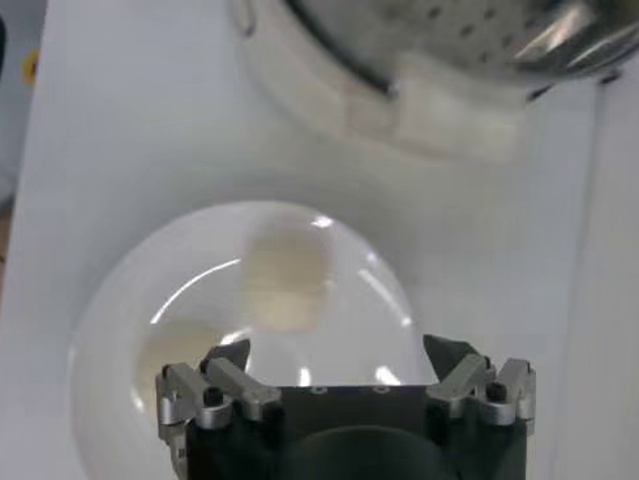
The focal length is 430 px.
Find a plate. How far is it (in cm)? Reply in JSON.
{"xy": [257, 270], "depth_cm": 39.1}
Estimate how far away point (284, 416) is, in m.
0.151
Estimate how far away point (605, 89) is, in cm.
51.3
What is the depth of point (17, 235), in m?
0.344
